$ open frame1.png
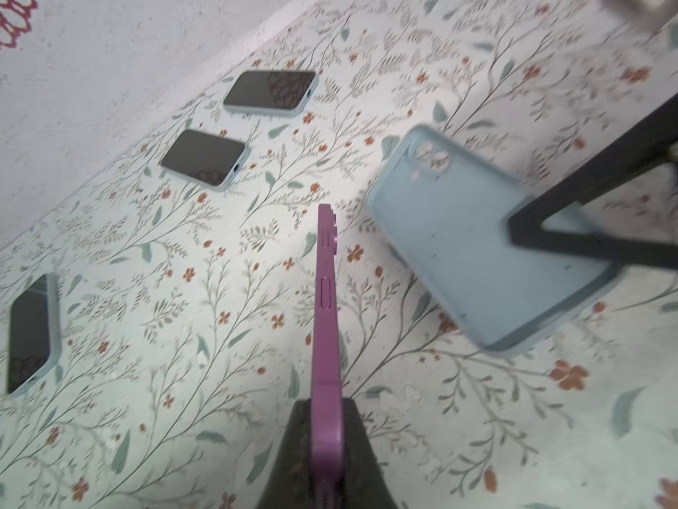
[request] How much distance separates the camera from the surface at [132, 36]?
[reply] 436 millimetres.
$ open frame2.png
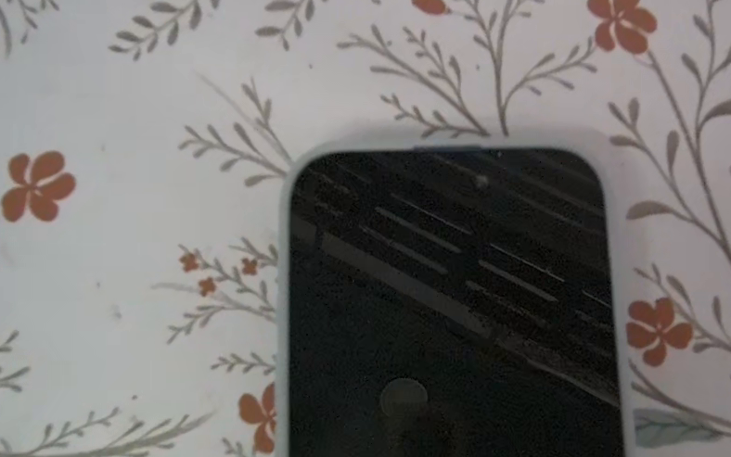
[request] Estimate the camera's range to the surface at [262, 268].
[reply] 149 millimetres.
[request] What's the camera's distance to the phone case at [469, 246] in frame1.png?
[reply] 173 millimetres.
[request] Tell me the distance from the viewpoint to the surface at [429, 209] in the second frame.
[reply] 146 millimetres.
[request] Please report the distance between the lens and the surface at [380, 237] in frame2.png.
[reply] 144 millimetres.
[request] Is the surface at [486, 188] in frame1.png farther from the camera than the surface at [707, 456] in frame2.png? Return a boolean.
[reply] True
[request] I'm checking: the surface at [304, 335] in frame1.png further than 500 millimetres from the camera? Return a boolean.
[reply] False
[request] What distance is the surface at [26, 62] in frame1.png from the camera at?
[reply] 392 millimetres.
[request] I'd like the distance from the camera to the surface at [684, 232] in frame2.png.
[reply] 144 millimetres.
